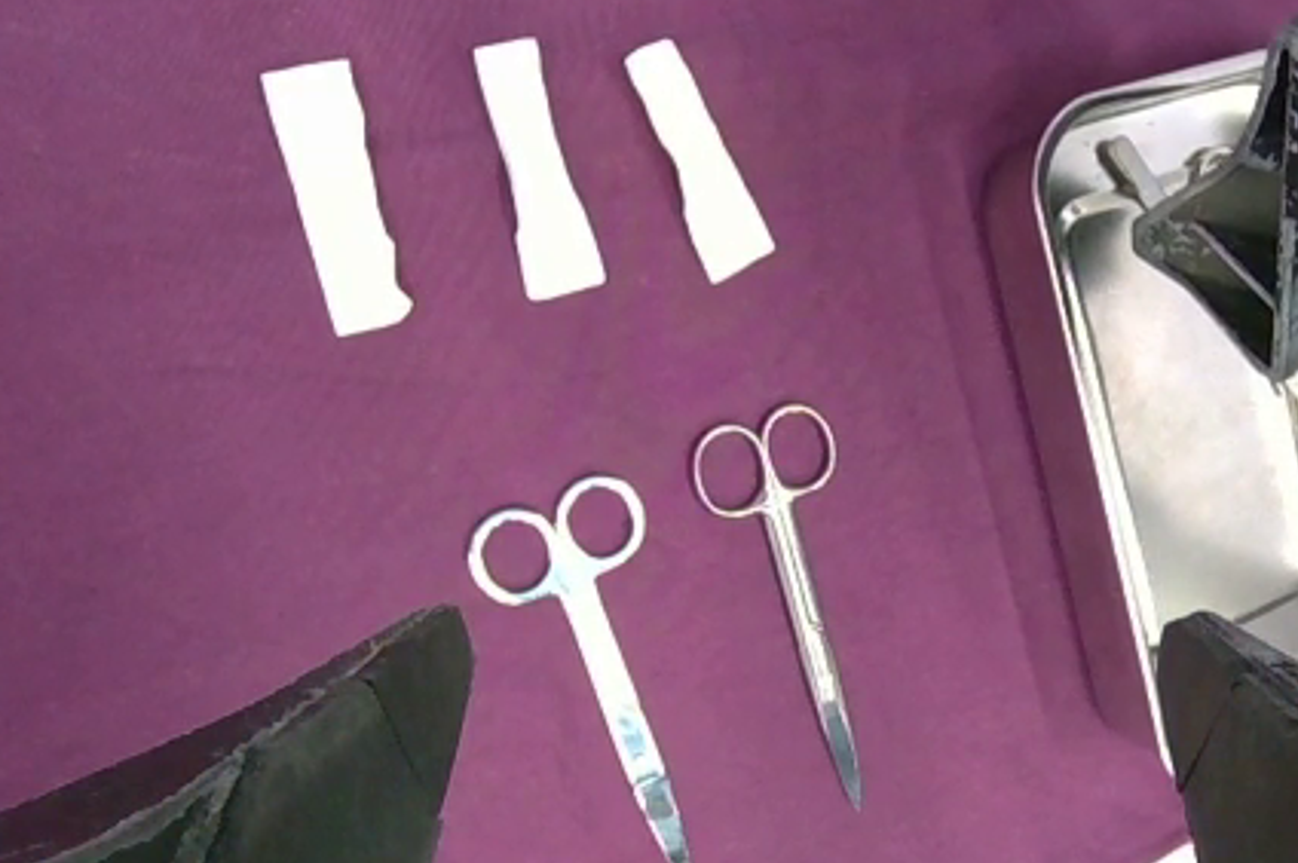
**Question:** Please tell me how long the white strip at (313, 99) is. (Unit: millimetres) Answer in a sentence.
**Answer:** Tip to tip, the white strip at (313, 99) measures about 71mm.

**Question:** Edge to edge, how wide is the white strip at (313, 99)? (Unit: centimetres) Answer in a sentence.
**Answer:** Measured across, the white strip at (313, 99) comes to 2.1cm.

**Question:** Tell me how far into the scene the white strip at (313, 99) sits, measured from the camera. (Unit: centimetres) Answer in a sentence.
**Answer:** From where the picture was taken, the white strip at (313, 99) is about 31.8cm away.

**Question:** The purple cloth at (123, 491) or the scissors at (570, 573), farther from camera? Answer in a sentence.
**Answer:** Of the pair the purple cloth at (123, 491) and the scissors at (570, 573), the one farther out is the scissors.

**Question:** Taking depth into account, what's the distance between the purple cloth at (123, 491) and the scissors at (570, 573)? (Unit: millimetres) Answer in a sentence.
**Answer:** The segment joining the purple cloth at (123, 491) and the scissors at (570, 573) has a length of 121mm.

